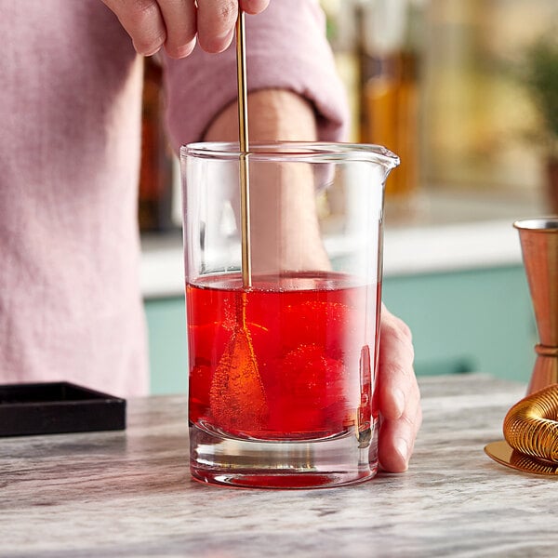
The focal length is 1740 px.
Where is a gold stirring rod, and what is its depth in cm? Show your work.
Position in the image: (245, 147)
Opposite edges: (239, 7), (247, 286)
Apparent span = √((247 - 239)² + (286 - 7)²) = 279 px
Real span ≈ 12.6 cm
Distance from the camera = focal length × real span / apparent span = 1740 × 12.6 / 279 = 78.6 cm
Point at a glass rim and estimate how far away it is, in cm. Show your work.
Position in the image: (294, 151)
Opposite edges: (180, 149), (398, 158)
Apparent span = √((398 - 180)² + (158 - 149)²) = 218 px
Real span ≈ 10.0 cm
Distance from the camera = focal length × real span / apparent span = 1740 × 10.0 / 218 = 79.8 cm
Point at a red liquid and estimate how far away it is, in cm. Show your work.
Position in the image: (281, 355)
Opposite edges: (190, 357), (374, 353)
Apparent span = √((374 - 190)² + (357 - 353)²) = 184 px
Real span ≈ 8.3 cm
Distance from the camera = focal length × real span / apparent span = 1740 × 8.3 / 184 = 78.5 cm
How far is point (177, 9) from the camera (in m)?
0.837
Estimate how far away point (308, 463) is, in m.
0.788
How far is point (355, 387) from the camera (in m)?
0.799
